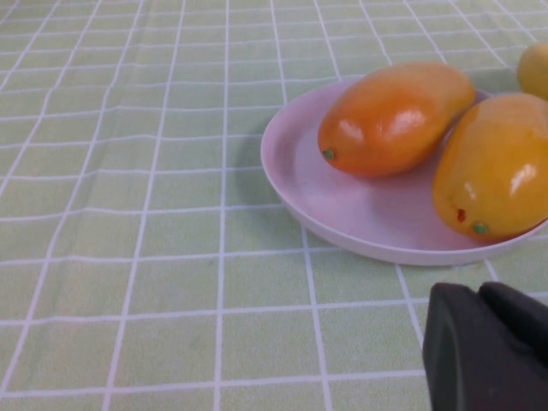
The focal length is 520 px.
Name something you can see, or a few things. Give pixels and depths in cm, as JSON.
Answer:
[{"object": "pink plate", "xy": [342, 215], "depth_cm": 30.9}]

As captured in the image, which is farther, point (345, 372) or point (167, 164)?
point (167, 164)

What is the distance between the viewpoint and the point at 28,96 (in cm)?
42.7

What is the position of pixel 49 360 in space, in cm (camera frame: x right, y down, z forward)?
(-10.4, 7.0, 24.5)

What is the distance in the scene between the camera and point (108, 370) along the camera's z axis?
24.0cm

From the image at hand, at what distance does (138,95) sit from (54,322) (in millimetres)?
222

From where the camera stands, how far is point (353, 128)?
297 millimetres

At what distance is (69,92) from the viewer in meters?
0.429

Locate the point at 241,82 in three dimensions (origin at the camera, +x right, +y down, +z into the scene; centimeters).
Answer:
(-2.4, -10.9, 43.5)

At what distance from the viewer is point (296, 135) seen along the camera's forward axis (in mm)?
367

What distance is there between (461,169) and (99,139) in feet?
0.823

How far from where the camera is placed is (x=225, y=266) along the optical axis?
0.931ft

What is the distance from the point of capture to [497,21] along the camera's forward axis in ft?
1.684

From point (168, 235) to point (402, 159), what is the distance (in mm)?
144

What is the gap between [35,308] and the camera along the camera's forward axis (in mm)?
268

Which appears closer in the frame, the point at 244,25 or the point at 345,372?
the point at 345,372

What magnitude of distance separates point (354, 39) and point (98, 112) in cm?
24.5

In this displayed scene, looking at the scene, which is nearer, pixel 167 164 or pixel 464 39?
pixel 167 164
